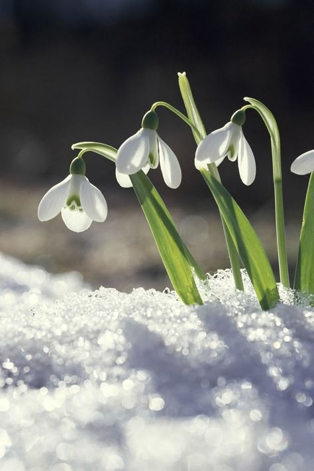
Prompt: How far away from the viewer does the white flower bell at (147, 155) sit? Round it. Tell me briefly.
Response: 30 cm or so.

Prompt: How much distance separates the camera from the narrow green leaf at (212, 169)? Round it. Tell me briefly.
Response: Looks like 33 cm.

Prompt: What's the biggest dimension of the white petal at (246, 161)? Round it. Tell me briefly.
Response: 2 cm.

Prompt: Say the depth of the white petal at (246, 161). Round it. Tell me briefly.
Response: It's about 32 cm away.

